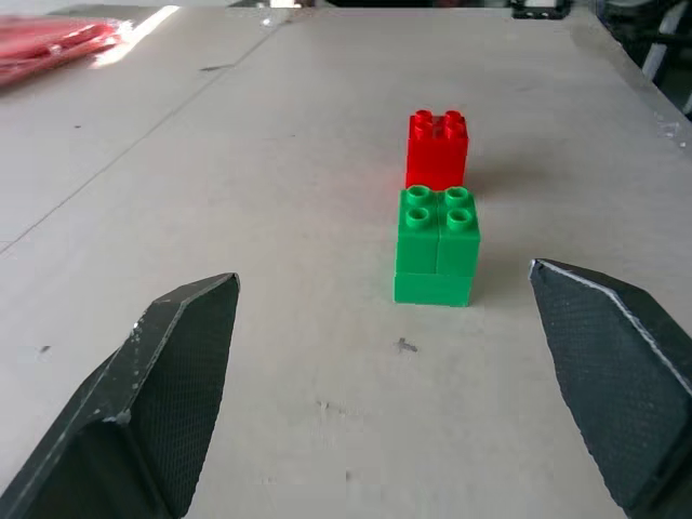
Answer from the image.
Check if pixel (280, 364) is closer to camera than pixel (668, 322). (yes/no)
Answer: No
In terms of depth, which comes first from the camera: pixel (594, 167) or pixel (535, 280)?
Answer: pixel (535, 280)
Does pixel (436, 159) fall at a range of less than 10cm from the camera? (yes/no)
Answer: No
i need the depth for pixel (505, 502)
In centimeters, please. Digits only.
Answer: 12.0
